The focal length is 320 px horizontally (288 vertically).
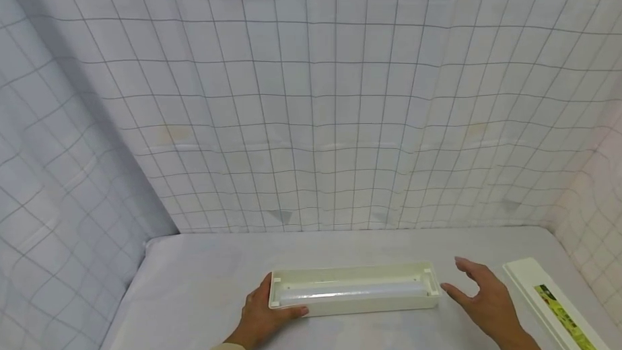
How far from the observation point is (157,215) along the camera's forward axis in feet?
2.599

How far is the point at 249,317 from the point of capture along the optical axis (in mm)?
614

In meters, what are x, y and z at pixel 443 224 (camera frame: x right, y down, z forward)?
(0.353, 0.146, 0.828)

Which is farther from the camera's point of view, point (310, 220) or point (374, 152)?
point (310, 220)

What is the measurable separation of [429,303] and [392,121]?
1.406ft

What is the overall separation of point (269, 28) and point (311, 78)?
102mm

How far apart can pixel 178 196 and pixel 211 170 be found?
11.6cm

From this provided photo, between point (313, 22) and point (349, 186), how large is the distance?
0.378m

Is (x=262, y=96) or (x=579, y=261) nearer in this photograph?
(x=262, y=96)

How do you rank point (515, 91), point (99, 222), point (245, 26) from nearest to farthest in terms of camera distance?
point (245, 26) < point (515, 91) < point (99, 222)

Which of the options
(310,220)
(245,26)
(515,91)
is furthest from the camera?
(310,220)

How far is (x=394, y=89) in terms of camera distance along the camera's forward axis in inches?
21.65

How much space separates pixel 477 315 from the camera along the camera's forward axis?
49.5cm

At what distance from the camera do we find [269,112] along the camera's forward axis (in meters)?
0.592

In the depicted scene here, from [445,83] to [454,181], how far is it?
27.7cm

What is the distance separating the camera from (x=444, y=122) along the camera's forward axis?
59.0 cm

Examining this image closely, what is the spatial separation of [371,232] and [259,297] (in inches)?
12.66

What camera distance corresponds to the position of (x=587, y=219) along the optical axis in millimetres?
634

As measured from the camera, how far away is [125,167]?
0.684m

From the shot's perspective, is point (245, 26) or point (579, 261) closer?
point (245, 26)

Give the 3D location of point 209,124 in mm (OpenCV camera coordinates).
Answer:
(-181, -102, 608)

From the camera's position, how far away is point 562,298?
632 millimetres

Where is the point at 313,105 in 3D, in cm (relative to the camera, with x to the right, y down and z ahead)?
(0.5, -13.7, 57.6)
